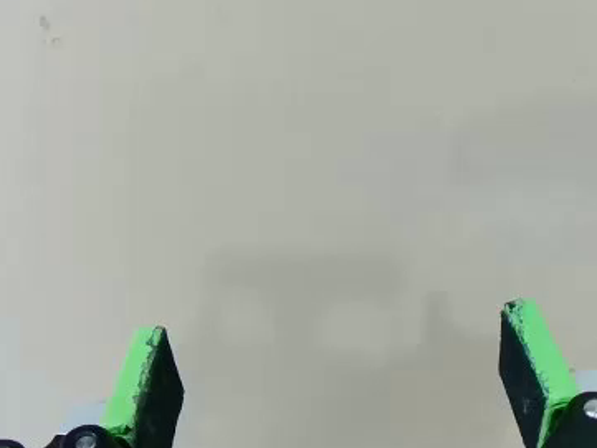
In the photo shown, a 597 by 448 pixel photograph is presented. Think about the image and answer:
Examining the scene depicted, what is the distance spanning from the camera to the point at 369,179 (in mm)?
249

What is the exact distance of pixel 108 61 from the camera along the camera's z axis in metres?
0.28

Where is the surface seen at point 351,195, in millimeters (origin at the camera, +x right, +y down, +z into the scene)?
(22, -12, 251)

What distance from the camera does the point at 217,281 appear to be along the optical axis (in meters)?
0.26

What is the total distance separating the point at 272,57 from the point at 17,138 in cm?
14.0

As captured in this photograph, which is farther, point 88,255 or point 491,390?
point 88,255

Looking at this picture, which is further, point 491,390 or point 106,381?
point 106,381

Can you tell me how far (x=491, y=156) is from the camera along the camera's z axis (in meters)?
0.24

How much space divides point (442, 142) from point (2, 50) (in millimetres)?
234

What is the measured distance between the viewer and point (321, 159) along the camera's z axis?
253 millimetres

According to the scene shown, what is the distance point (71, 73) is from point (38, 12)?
0.04m

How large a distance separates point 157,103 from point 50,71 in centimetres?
6.7

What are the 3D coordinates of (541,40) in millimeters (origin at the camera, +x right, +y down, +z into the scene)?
(104, -78, 234)

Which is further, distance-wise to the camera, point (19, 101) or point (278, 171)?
point (19, 101)

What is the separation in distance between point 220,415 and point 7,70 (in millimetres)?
206

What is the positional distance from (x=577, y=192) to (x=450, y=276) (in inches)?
2.54

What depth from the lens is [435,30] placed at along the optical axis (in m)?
0.24

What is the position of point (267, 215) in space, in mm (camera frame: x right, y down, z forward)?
(-14, -3, 258)

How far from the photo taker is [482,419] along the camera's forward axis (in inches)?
9.36

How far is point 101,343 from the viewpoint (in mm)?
273

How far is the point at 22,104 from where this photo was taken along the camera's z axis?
285 mm
